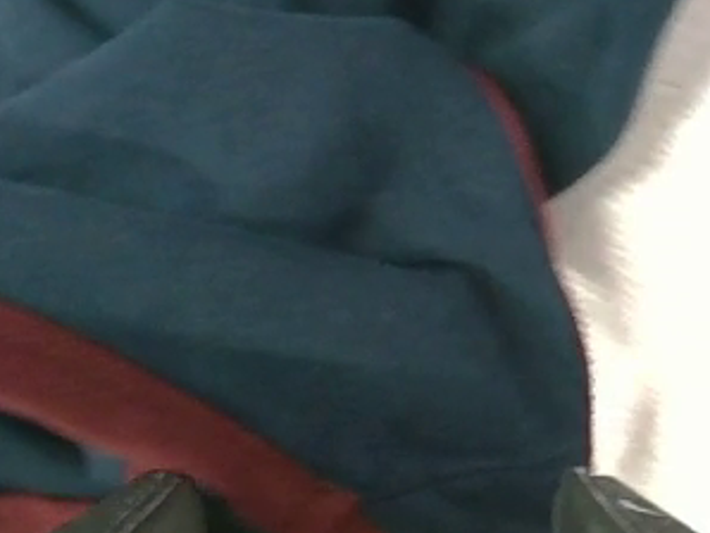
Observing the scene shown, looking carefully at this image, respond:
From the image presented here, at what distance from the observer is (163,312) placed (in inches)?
5.45

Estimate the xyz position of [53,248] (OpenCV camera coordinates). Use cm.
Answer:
(-4.5, -0.2, 14.1)

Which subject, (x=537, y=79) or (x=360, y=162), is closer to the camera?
(x=360, y=162)

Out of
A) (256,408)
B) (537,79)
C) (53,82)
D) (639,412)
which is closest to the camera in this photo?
(256,408)

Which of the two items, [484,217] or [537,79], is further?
[537,79]

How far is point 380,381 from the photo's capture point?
139 mm

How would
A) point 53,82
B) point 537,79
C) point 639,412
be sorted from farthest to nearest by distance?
point 639,412 → point 537,79 → point 53,82

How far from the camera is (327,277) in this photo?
0.14 metres

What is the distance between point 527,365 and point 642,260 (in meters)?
0.08

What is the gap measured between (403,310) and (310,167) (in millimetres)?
28

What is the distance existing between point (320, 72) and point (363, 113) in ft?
0.03

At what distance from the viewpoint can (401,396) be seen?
14.0cm

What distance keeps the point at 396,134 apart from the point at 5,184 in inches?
2.45

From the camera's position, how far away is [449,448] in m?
0.14

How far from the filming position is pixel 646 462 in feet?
0.72

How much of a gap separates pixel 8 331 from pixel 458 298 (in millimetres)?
67

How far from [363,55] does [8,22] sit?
8.2cm

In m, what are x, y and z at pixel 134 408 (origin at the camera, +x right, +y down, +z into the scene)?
(-0.032, 0.021, 0.136)

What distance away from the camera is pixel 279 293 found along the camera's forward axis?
14.1 centimetres

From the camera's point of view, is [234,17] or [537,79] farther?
[537,79]

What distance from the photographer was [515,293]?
0.15 metres

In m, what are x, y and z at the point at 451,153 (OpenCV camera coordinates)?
(0.016, -0.019, 0.159)

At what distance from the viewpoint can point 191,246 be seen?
14.3cm
